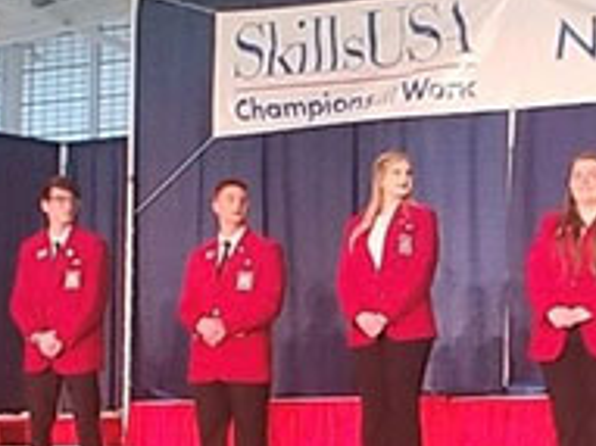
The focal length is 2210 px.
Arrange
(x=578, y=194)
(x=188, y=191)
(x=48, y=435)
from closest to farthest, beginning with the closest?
1. (x=578, y=194)
2. (x=48, y=435)
3. (x=188, y=191)

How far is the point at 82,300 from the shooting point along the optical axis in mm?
7031

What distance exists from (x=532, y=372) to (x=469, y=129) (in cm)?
102

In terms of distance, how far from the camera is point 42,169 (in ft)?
37.7

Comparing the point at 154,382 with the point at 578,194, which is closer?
the point at 578,194

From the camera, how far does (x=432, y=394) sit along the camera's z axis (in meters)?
8.61

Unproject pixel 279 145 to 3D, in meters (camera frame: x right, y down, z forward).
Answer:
(-0.08, -0.32, 9.07)

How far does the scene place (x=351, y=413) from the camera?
8.76 meters

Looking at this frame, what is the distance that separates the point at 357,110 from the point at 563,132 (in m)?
0.85

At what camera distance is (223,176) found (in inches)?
356

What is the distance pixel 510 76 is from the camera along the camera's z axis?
7.99m

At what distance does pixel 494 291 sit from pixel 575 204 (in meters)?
2.42

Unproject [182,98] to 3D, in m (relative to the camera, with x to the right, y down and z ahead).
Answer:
(-0.46, -0.50, 8.95)

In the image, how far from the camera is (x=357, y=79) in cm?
835

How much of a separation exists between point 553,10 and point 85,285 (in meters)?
2.07

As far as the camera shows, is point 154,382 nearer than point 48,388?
No

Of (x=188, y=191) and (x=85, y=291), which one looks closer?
(x=85, y=291)

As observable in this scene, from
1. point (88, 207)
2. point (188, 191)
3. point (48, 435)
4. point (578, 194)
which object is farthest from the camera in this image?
point (88, 207)

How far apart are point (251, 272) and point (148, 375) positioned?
260 cm

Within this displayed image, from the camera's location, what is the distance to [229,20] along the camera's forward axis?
8605 millimetres

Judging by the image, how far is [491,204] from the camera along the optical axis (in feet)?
28.5

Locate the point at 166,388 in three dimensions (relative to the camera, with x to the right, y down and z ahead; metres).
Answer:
(-0.55, 0.69, 9.25)

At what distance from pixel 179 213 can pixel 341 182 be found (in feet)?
2.23
